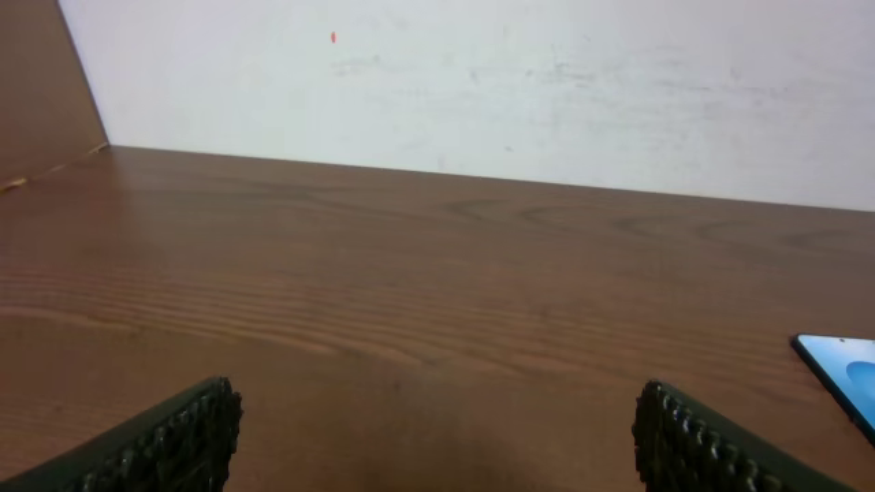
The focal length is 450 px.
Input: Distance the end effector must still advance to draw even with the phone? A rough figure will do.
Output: approx. 8 in
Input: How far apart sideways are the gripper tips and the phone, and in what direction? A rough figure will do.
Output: right: 12 in
